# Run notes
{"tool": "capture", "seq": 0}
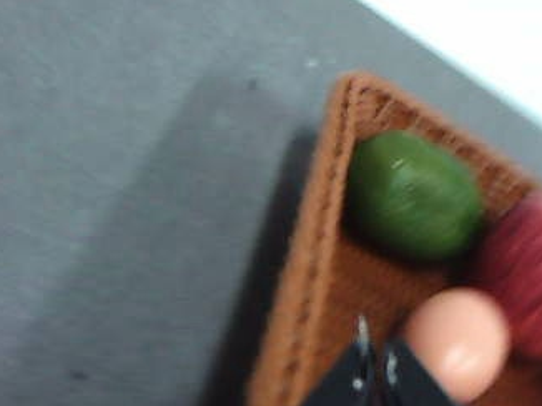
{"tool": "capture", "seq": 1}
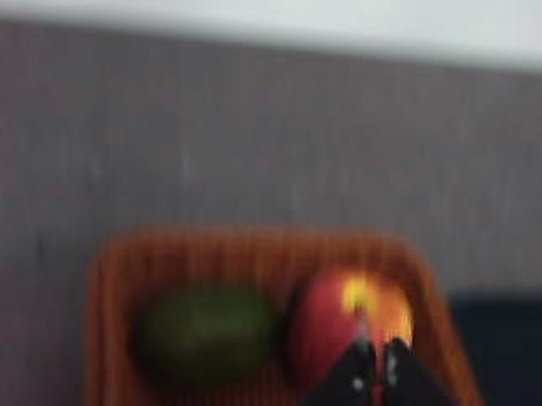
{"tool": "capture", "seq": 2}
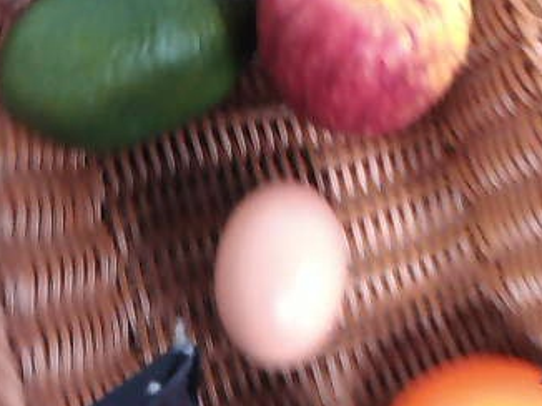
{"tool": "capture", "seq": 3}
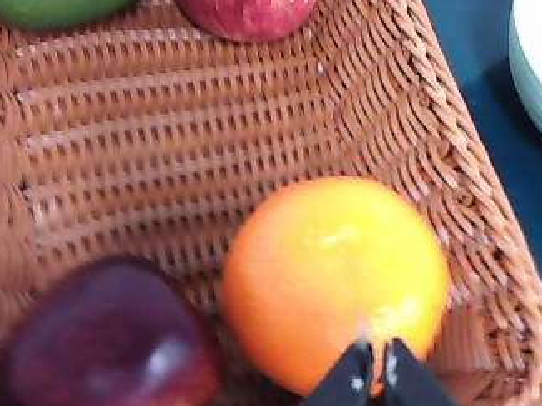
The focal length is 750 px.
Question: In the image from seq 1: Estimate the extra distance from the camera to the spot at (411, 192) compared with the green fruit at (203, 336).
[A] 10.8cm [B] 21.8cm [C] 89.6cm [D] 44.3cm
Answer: B

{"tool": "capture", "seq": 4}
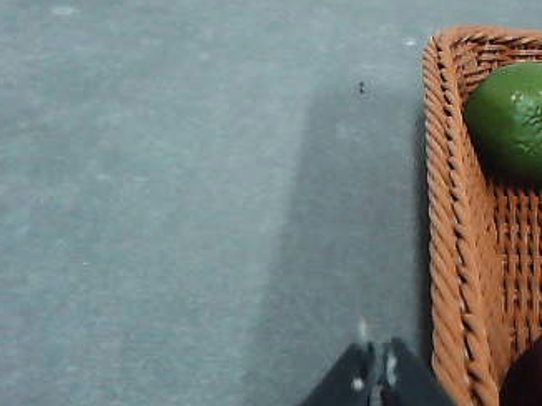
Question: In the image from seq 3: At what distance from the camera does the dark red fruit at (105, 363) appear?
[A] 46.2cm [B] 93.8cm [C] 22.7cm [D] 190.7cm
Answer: C

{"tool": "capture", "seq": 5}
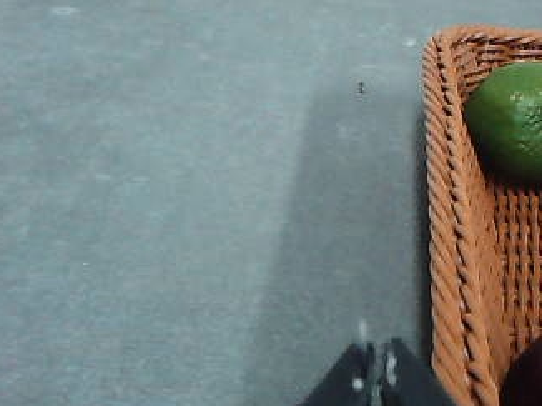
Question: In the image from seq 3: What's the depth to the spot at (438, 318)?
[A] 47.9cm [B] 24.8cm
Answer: B

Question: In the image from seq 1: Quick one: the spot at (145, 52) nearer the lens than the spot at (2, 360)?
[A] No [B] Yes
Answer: A

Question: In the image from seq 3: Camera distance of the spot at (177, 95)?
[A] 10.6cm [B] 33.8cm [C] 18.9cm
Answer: B

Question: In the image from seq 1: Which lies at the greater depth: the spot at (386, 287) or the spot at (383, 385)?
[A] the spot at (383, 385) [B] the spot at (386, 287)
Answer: B

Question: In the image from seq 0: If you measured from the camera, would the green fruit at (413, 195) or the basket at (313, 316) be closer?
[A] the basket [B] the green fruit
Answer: A

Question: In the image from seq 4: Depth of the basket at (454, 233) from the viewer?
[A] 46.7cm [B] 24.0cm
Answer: B

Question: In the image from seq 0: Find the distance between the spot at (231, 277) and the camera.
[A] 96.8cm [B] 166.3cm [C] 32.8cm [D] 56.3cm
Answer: C

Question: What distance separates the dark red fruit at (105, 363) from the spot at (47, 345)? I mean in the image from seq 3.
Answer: 1.8cm.

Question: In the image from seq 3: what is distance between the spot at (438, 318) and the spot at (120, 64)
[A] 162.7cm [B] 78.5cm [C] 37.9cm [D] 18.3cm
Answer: D

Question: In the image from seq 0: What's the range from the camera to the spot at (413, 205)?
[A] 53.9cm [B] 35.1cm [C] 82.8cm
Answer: B

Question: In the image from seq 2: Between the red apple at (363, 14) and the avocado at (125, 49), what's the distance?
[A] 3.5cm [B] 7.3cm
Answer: B

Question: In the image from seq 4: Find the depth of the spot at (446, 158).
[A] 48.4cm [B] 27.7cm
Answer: B

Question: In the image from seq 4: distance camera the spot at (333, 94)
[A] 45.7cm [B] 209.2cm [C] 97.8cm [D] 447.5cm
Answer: A

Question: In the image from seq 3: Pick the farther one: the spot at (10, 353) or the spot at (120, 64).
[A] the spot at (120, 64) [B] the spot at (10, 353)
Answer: A

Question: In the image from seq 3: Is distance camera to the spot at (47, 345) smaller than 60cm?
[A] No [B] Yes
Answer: B

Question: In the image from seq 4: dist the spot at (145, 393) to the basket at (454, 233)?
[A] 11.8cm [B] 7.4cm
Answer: A

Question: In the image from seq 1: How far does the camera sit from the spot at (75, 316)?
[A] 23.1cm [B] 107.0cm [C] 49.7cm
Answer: C

